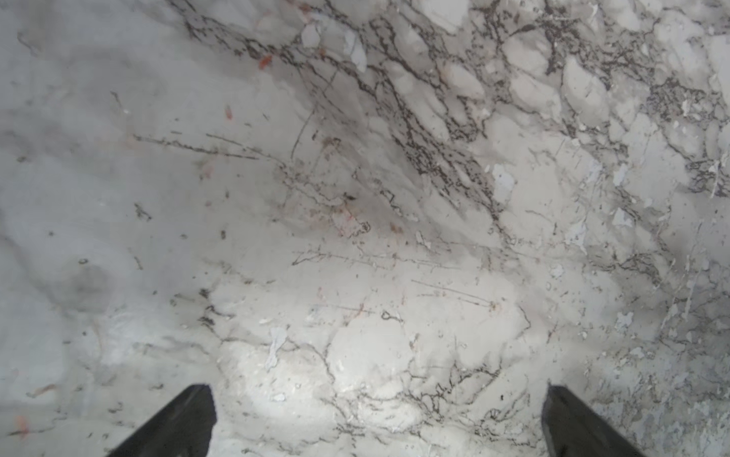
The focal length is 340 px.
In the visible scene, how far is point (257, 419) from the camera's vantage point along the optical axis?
0.459 ft

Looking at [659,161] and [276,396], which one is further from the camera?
[659,161]

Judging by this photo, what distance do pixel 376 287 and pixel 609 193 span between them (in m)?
0.142

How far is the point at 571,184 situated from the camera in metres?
0.175

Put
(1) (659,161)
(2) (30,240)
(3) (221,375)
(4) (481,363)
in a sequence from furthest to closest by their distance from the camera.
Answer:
(1) (659,161) → (4) (481,363) → (3) (221,375) → (2) (30,240)

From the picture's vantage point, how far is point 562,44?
159 mm

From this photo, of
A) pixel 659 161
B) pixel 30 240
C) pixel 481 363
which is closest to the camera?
pixel 30 240

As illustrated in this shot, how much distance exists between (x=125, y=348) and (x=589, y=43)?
9.31 inches

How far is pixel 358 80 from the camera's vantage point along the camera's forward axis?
13.0cm

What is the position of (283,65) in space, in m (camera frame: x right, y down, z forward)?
(-0.030, -0.055, 0.121)

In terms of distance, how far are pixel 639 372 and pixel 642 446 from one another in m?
0.052

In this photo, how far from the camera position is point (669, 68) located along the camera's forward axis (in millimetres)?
186

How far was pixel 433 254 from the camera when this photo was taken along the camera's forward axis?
154 millimetres

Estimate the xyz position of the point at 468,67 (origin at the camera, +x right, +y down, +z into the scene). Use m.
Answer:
(0.045, -0.066, 0.145)

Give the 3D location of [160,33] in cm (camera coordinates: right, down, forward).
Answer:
(-6.6, -5.9, 10.7)

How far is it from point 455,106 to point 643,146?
0.127 meters

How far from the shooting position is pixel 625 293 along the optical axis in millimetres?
202

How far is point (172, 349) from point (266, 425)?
4.7 centimetres

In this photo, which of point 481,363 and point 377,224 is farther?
point 481,363

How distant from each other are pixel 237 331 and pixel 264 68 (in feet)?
0.299

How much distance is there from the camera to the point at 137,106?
0.109m

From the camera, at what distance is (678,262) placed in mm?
214

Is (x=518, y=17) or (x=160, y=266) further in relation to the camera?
(x=518, y=17)
